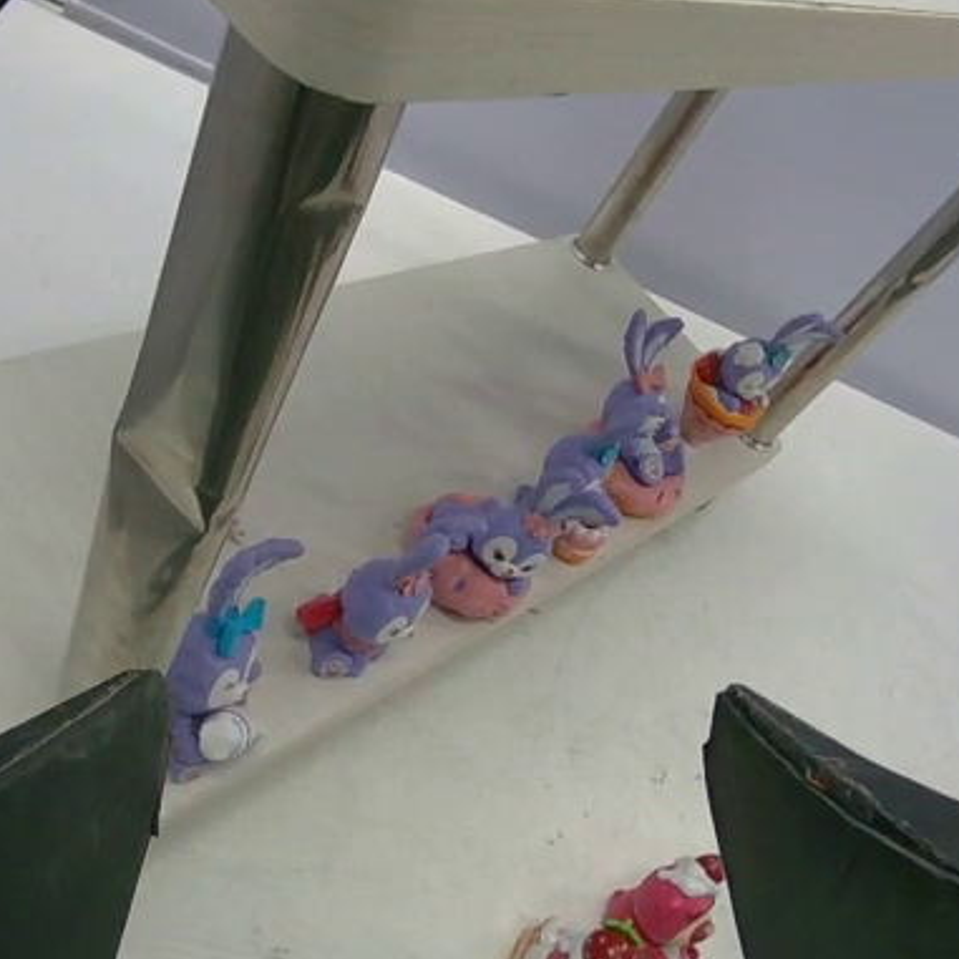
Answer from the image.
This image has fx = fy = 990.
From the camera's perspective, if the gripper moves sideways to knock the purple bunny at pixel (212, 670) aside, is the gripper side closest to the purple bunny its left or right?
Left.

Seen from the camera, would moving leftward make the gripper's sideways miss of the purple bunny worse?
No.

